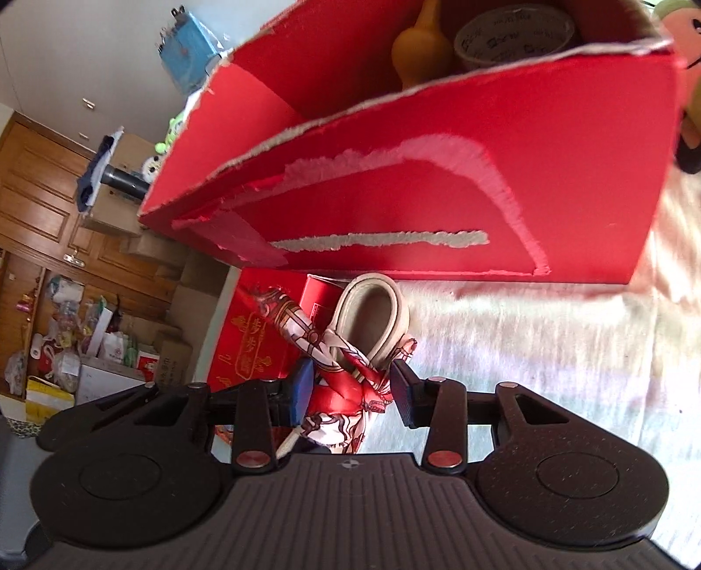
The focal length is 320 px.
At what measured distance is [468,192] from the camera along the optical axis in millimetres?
93

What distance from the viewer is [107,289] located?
1932 millimetres

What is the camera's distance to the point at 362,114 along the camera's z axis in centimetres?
7.1

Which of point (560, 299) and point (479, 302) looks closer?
point (560, 299)

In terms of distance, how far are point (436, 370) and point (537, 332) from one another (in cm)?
5.8

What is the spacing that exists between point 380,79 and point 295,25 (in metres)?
0.09

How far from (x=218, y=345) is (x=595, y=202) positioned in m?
0.24

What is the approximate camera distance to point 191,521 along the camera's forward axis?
0.119ft

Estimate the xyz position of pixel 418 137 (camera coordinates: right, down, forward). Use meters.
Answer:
(0.016, -0.036, 0.075)

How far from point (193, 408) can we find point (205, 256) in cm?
129.6

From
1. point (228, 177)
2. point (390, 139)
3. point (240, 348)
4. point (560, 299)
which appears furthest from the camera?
point (240, 348)

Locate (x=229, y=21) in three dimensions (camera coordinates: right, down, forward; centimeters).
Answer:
(-30.7, -65.4, 57.9)

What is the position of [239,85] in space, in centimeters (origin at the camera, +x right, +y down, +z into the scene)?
(-10.9, -19.2, 26.2)

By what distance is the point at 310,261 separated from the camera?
19.8cm

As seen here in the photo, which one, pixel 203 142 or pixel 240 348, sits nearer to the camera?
pixel 240 348

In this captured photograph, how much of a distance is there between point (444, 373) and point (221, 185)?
0.467 feet

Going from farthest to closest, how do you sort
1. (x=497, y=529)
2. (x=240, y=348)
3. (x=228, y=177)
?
(x=240, y=348) > (x=228, y=177) > (x=497, y=529)

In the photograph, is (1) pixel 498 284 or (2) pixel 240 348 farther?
(2) pixel 240 348

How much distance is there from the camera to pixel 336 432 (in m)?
0.15

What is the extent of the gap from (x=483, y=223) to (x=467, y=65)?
4.58 inches

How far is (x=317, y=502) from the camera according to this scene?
0.04 meters

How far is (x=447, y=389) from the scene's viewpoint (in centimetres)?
8.9

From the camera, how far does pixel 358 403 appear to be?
15.6 cm
